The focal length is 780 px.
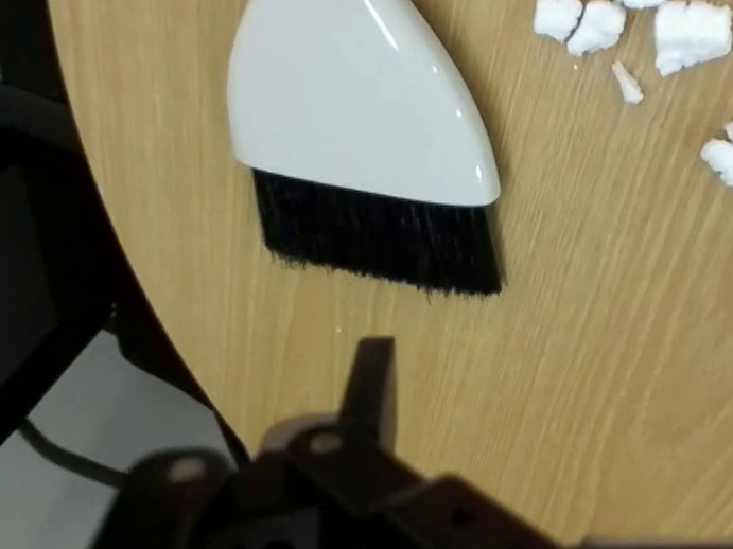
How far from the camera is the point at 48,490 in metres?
1.531

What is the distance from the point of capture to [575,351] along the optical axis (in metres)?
0.422

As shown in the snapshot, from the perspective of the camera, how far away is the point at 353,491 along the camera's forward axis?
0.343 feet

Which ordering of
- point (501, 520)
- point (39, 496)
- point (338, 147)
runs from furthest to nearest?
point (39, 496), point (338, 147), point (501, 520)

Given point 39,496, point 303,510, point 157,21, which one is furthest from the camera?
point 39,496

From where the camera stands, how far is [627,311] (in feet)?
1.275

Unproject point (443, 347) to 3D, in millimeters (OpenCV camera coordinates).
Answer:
(48, 44, 473)

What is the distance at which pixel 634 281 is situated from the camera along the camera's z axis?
37.6 cm

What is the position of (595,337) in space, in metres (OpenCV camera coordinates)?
(0.124, 0.034, 0.409)

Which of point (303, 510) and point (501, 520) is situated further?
point (303, 510)

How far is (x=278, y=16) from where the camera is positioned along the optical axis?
35.8 cm

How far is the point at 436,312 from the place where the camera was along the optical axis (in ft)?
1.508

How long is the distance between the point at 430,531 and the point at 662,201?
29.3cm

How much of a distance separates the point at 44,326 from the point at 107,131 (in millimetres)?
604

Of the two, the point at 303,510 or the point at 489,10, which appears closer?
the point at 303,510

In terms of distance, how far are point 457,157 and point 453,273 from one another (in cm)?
8.0

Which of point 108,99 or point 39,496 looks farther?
point 39,496

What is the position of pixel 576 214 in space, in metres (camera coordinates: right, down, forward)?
(0.103, -0.029, 0.371)

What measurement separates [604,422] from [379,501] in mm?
377

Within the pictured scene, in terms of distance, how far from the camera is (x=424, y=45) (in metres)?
0.334

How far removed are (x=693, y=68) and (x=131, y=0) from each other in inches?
11.63

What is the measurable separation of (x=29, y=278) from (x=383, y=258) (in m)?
0.669

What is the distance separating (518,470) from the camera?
0.505 metres
